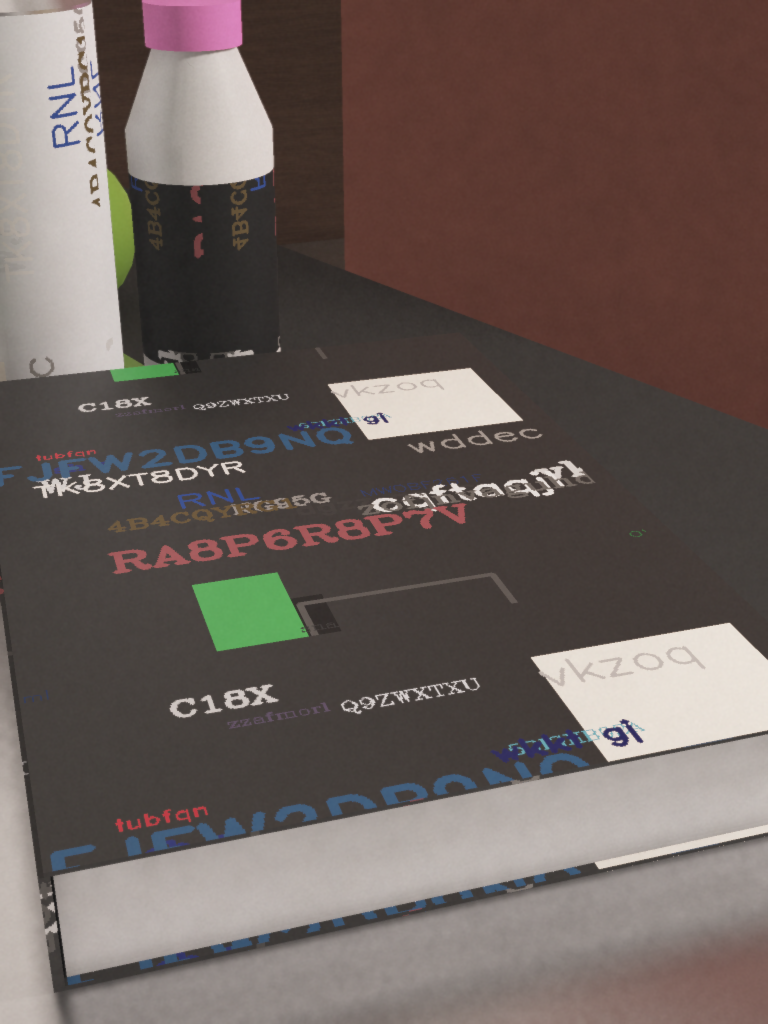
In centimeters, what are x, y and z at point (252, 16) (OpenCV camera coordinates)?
(-30.3, -114.3, 326.9)

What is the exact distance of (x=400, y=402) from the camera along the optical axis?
0.411 meters

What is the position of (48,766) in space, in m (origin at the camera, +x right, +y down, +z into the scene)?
(-0.061, 0.046, 0.256)

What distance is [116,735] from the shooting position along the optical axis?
265mm

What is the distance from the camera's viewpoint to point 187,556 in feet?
1.074

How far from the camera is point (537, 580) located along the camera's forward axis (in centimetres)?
31.7

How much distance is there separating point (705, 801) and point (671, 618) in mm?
45

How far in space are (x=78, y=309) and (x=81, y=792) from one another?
22.1cm

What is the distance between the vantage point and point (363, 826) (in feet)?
0.818

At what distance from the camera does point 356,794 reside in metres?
0.249

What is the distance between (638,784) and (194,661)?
91 mm

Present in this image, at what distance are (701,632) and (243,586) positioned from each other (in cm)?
10.0

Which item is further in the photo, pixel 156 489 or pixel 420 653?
pixel 156 489

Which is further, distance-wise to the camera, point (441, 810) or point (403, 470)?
point (403, 470)

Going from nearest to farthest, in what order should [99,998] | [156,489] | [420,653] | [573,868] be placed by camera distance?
[99,998], [573,868], [420,653], [156,489]

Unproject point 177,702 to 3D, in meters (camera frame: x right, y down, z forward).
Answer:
(-0.040, 0.037, 0.274)

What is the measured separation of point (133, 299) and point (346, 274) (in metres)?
0.094

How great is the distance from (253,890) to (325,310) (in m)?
0.359

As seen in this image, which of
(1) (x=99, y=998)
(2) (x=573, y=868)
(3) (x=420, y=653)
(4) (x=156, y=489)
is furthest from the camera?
(4) (x=156, y=489)

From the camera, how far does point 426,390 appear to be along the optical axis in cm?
41.9

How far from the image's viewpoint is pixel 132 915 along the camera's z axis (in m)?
0.242

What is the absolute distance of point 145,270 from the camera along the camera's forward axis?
1.506ft
